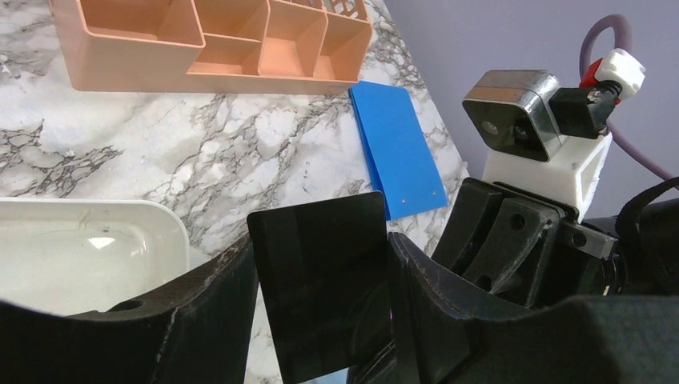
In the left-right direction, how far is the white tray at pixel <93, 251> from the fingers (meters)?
left: 0.195 meters

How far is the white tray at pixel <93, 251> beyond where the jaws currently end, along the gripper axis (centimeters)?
6.5 centimeters

